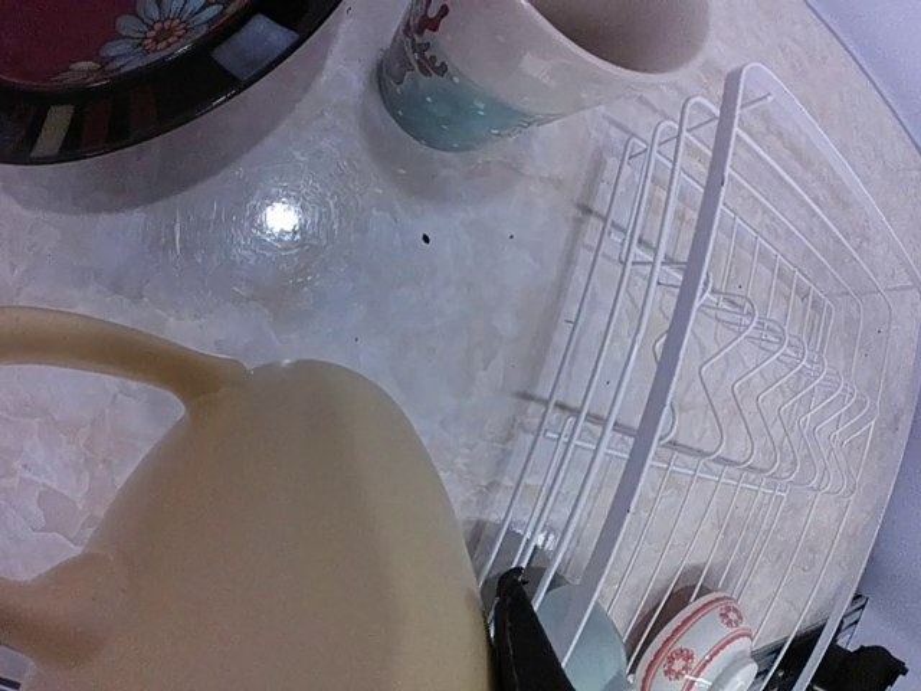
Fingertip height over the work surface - 158 mm.
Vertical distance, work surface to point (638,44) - 109 mm.
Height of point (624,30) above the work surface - 100 mm.
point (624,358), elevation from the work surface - 0 mm.
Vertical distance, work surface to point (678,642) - 41 mm.
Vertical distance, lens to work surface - 240 mm.
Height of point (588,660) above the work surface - 84 mm.
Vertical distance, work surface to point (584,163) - 0 mm.
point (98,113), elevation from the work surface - 58 mm.
